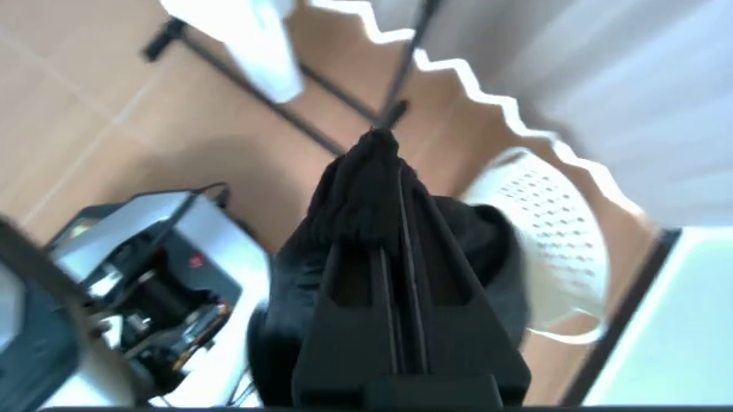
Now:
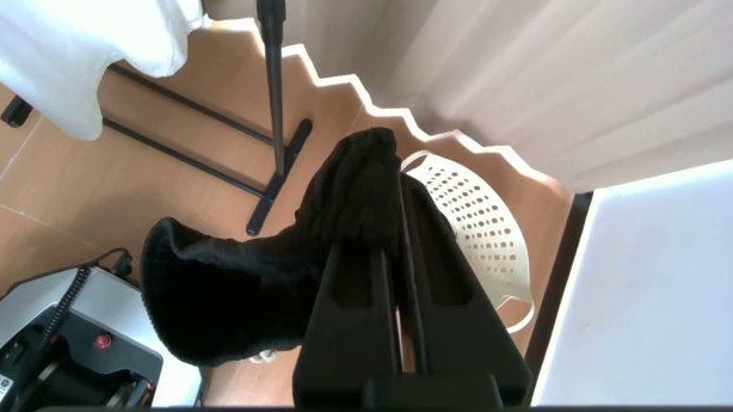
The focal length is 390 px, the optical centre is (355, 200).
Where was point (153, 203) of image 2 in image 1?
[251, 152]
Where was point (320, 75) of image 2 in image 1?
[430, 60]
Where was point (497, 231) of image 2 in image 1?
[576, 243]
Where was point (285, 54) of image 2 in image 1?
[396, 38]
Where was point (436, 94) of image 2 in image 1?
[543, 92]
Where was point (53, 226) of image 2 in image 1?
[164, 154]
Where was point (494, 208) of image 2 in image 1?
[580, 220]
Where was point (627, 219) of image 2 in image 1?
[723, 263]
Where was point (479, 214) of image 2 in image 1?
[560, 224]
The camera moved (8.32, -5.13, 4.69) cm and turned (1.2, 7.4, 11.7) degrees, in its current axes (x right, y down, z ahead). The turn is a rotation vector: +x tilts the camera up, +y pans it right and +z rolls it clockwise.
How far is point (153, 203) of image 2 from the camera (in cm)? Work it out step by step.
Match in image 1: (251, 152)
Lens distortion: small
With the camera's turn undone = (251, 152) rotated by (-1.2, -7.4, -11.7) degrees = (188, 187)
Parallax in x = 188 - 153 = 35 px
Pixels from centre = 188 - 355 = -167 px
Depth = (focal length · move right - pixels from centre · move ahead) / parallax = (390 · 8.32 - (-167) · 4.69) / 35 = (3244.8 - (-783.23)) / 35 = 4028.03 / 35 = 115.1 cm
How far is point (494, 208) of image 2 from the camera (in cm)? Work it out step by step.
Match in image 1: (580, 220)
Lens distortion: small
With the camera's turn undone = (580, 220) rotated by (-1.2, -7.4, -11.7) degrees = (518, 188)
Parallax in x = 518 - 494 = 24 px
Pixels from centre = 518 - 355 = 163 px
Depth = (focal length · move right - pixels from centre · move ahead) / parallax = (390 · 8.32 - 163 · 4.69) / 24 = (3244.8 - 764.47) / 24 = 2480.33 / 24 = 103.3 cm
